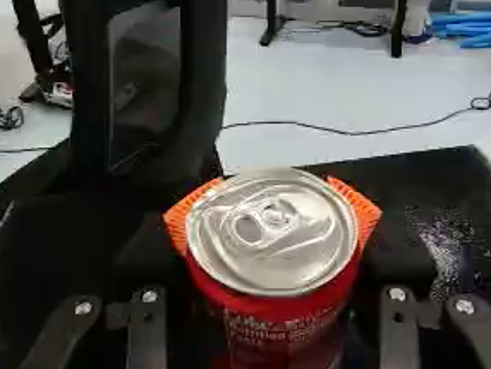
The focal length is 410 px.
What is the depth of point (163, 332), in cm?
11.6
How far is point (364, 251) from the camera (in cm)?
14.3
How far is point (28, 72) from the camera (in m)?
2.548
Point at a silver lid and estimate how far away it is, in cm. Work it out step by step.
Pixel: (272, 230)
Endpoints: (187, 232), (356, 232)
Size in pixels = 356 − 187 = 169 px
True size ≈ 5.5 cm
Depth = focal length × true size ÷ size in pixels = 410 × 5.5 ÷ 169 = 13.3 cm
